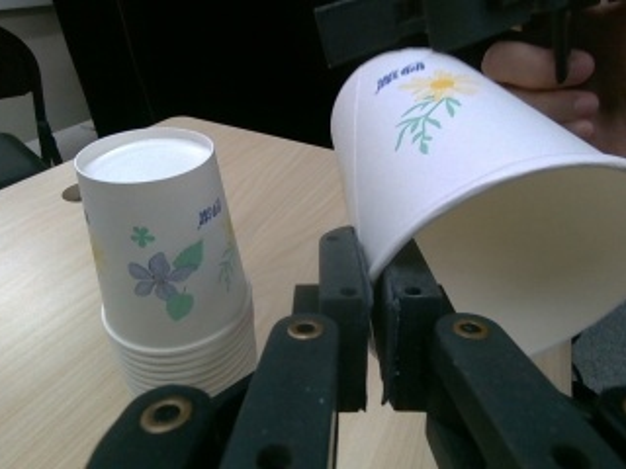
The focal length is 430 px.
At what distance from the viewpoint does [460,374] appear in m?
0.060

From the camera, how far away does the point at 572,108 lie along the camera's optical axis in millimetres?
199

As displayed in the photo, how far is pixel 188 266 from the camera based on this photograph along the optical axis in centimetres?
17.5

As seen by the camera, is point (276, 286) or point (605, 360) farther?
point (605, 360)

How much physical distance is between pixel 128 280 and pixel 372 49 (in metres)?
0.148

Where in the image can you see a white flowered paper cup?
(495,196)

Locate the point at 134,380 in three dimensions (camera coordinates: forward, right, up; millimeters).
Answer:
(207, -87, -71)

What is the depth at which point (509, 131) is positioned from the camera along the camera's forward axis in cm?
8.7

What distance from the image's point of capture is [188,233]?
0.169 m

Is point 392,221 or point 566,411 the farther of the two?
point 392,221

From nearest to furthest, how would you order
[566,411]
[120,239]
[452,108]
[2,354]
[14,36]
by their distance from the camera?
[566,411] → [452,108] → [120,239] → [2,354] → [14,36]

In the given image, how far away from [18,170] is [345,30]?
1.090 metres

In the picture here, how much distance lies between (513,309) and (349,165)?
0.279 feet

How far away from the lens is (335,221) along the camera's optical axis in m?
0.453

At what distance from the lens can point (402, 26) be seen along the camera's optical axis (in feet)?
0.657

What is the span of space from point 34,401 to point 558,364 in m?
0.366

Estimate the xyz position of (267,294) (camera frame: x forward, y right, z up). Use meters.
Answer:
(0.363, -0.039, -0.051)

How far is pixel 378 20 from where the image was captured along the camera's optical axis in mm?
191
